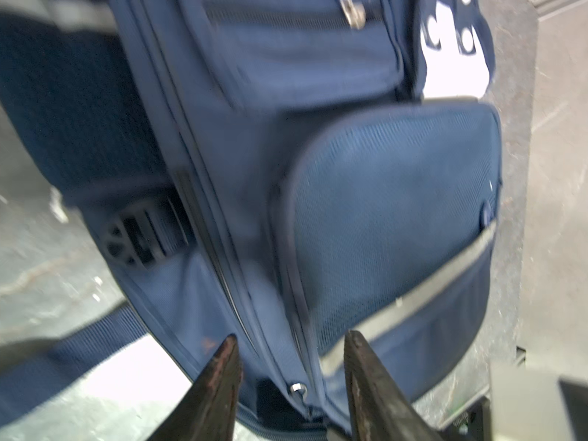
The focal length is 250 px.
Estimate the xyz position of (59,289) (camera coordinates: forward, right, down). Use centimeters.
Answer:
(14.4, -13.6, 3.7)

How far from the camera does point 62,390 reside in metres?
0.15

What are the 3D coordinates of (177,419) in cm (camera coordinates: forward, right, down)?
(5.6, -2.6, 4.1)

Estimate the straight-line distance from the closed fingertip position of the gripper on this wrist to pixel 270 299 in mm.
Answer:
30

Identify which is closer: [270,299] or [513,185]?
[270,299]

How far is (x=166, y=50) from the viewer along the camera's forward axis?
0.09 metres

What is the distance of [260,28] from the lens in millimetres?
104

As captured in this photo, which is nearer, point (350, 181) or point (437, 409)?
point (350, 181)

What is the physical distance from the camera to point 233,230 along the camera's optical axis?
10.9 centimetres

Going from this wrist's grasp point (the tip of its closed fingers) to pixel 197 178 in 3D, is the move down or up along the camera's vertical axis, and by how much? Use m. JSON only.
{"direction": "up", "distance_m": 0.064}

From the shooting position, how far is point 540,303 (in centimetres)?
55.7

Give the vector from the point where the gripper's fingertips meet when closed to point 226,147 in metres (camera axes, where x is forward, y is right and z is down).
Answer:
(0.008, -0.028, -0.077)

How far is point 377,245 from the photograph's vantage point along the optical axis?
5.29 inches

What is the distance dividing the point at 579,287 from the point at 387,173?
0.67 m

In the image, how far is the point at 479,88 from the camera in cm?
19.9

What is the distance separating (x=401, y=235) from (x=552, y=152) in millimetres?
652

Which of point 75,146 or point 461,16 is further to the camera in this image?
point 461,16

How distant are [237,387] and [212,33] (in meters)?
0.12

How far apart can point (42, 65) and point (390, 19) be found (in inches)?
7.09

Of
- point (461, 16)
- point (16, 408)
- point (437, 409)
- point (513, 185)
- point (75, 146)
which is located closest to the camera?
point (75, 146)

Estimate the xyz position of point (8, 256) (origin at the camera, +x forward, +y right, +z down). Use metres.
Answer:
(0.131, -0.152, 0.018)

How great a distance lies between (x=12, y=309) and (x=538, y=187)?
2.710 ft

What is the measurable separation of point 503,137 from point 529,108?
0.14m

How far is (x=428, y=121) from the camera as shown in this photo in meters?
0.14

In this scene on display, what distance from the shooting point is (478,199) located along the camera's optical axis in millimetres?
194

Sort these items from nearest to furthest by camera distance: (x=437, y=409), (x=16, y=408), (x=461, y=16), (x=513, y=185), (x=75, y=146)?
1. (x=75, y=146)
2. (x=16, y=408)
3. (x=461, y=16)
4. (x=437, y=409)
5. (x=513, y=185)

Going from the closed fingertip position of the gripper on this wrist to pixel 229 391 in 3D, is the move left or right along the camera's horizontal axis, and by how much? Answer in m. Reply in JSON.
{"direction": "left", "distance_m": 0.019}
